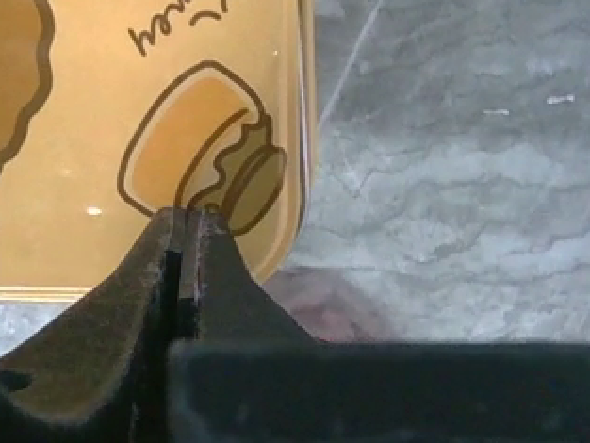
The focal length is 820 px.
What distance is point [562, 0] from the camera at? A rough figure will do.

The camera is 21 cm from point [562, 0].

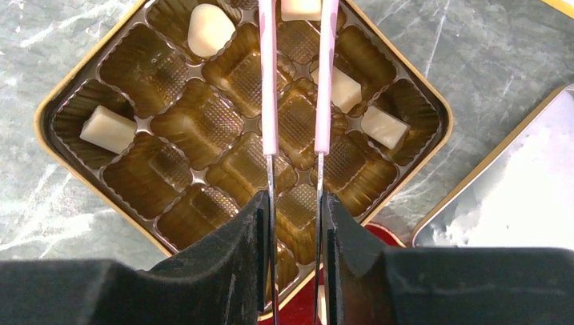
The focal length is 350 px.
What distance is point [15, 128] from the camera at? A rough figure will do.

The camera is 26 cm from point [15, 128].

